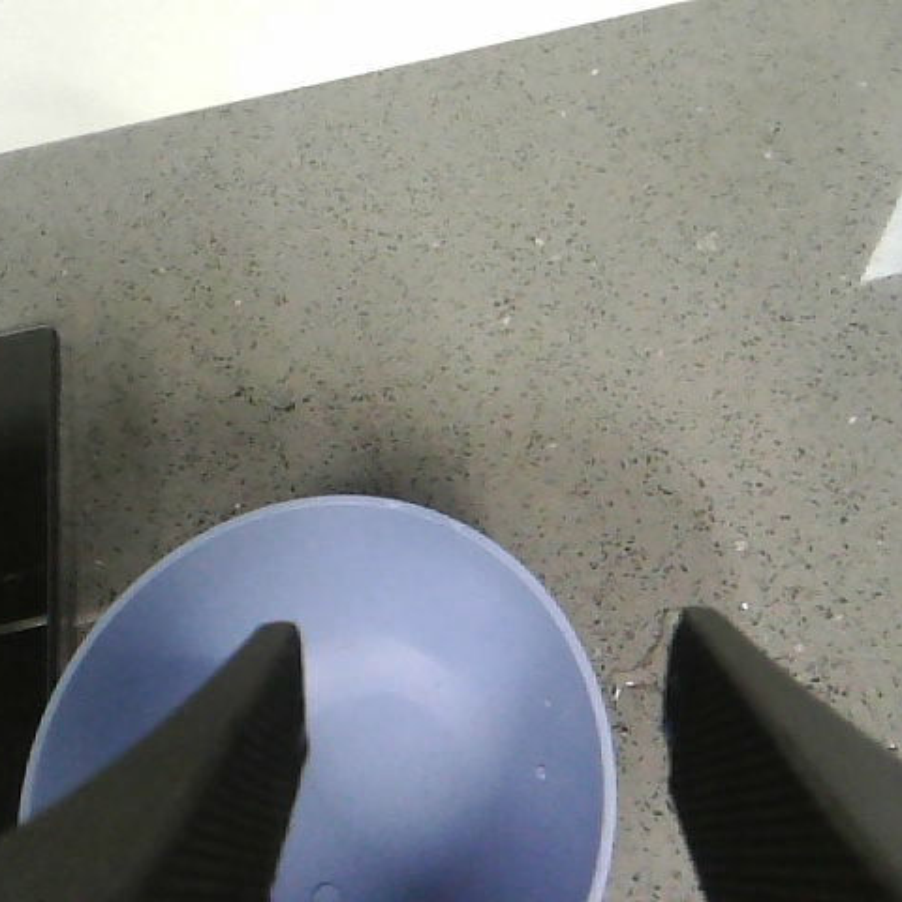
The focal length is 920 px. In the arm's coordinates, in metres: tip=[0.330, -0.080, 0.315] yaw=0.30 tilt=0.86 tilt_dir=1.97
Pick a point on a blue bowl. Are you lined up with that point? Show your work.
Blue bowl: pixel (457, 780)
Spot straight below the gripper: (561, 814)
Offset right in the image ~ -0.033 m
Offset up in the image ~ 0.014 m
Image right, in the arm's axes = (cos(yaw), sin(yaw)) = (cos(0.30), sin(0.30)) = (0.955, 0.296)
Image up, in the arm's axes = (-sin(yaw), cos(yaw)) = (-0.296, 0.955)
Move = offset right * image right + offset up * image up = -0.033 * (0.955, 0.296) + 0.014 * (-0.296, 0.955) = (-0.036, 0.004) m
New position = tip + move = (0.330, -0.080) + (-0.036, 0.004) = (0.294, -0.076) m
Distance to move = sqrt((-0.036)**2 + 0.004**2) = 0.036 m
Lined up (within 0.02 m)? 0.036 >= 0.02, so no
